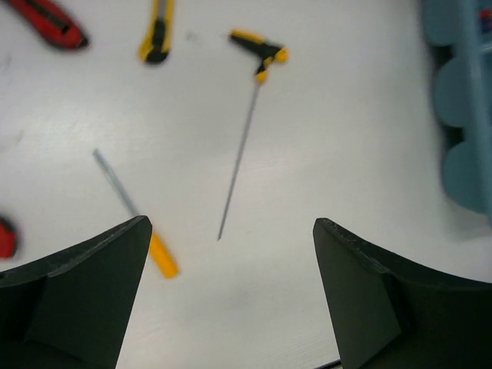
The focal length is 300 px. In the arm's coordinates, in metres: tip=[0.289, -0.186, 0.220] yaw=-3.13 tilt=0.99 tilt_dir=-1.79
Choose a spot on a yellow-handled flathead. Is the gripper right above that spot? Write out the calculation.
Yellow-handled flathead: pixel (157, 250)
Going straight down, the gripper lands at: (180, 214)
Offset right in the image ≈ -0.024 m
Offset up in the image ≈ -0.038 m
Image right, in the arm's axes = (cos(yaw), sin(yaw)) = (cos(-3.13), sin(-3.13)) = (-1.000, -0.012)
Image up, in the arm's axes = (-sin(yaw), cos(yaw)) = (0.012, -1.000)
Move = offset right · image right + offset up · image up = -0.024 · (-1.000, -0.012) + (-0.038) · (0.012, -1.000) = (0.024, 0.038) m
Goal = tip + move = (0.289, -0.186) + (0.024, 0.038) = (0.313, -0.148) m
Distance to move = √(0.024² + 0.038²) = 0.045 m
Lined up (within 0.02 m)? 0.045 ≥ 0.02, so no
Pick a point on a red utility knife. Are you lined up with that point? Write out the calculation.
Red utility knife: pixel (50, 21)
Going straight down, the gripper lands at: (180, 214)
Offset right in the image ≈ -0.135 m
Offset up in the image ≈ 0.193 m
Image right, in the arm's axes = (cos(yaw), sin(yaw)) = (cos(-3.13), sin(-3.13)) = (-1.000, -0.012)
Image up, in the arm's axes = (-sin(yaw), cos(yaw)) = (0.012, -1.000)
Move = offset right · image right + offset up · image up = -0.135 · (-1.000, -0.012) + 0.193 · (0.012, -1.000) = (0.137, -0.191) m
Goal = tip + move = (0.289, -0.186) + (0.137, -0.191) = (0.426, -0.377) m
Distance to move = √(0.137² + (-0.191)²) = 0.235 m
Lined up (within 0.02 m)? 0.235 ≥ 0.02, so no
